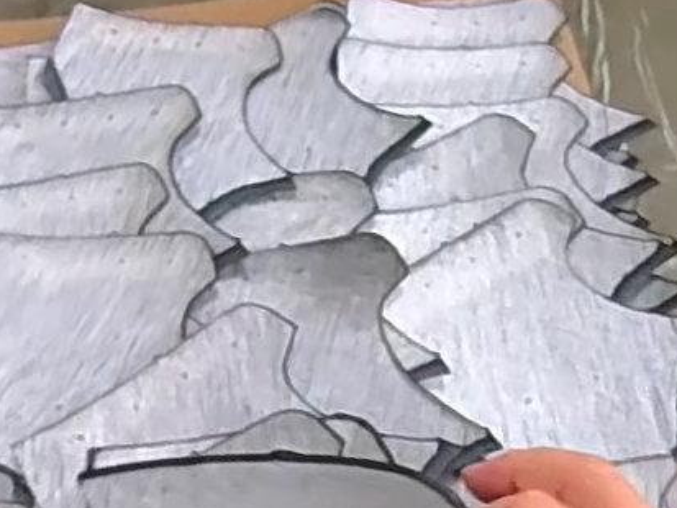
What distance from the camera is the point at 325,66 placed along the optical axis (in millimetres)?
432

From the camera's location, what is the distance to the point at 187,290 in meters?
0.378

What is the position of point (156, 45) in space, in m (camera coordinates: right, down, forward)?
(-0.083, -0.097, 0.455)

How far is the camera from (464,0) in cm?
46.7

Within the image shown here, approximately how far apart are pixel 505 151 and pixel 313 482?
0.598 ft

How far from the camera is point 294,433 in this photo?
0.344m

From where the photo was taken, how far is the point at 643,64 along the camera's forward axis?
1.489 ft

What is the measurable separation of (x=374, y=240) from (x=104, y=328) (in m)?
0.109

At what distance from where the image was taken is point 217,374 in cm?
36.3

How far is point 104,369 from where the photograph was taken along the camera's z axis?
1.241 feet

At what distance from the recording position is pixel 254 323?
36.3 cm

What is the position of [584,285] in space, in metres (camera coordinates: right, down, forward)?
(0.096, 0.012, 0.378)

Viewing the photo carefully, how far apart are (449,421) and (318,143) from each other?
132 mm

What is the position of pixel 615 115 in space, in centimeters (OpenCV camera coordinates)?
(12.1, -6.0, 41.8)

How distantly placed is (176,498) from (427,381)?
0.367 feet

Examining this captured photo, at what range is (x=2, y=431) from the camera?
0.373 metres
